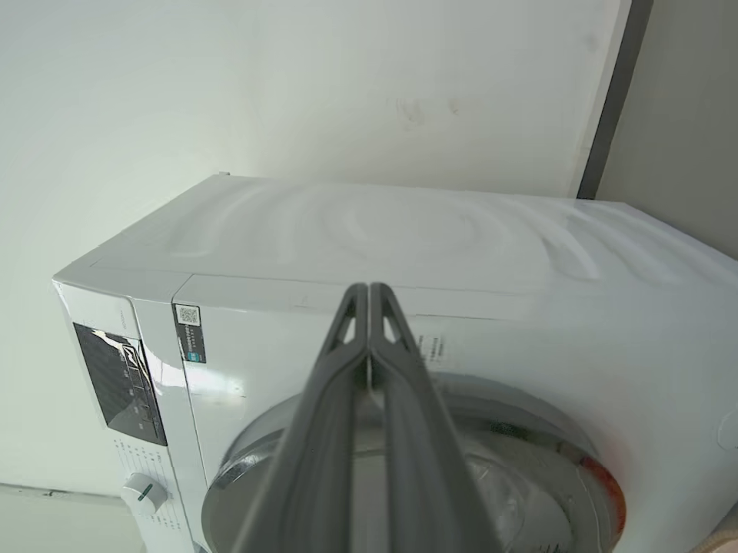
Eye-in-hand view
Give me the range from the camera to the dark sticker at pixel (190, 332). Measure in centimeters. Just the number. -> 34.5
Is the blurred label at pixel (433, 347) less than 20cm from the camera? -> No
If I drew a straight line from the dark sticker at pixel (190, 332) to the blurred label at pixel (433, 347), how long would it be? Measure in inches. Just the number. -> 8.8
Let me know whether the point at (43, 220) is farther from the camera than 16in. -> Yes
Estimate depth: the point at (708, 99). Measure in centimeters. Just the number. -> 61.5
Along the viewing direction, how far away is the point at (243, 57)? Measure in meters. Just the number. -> 0.741
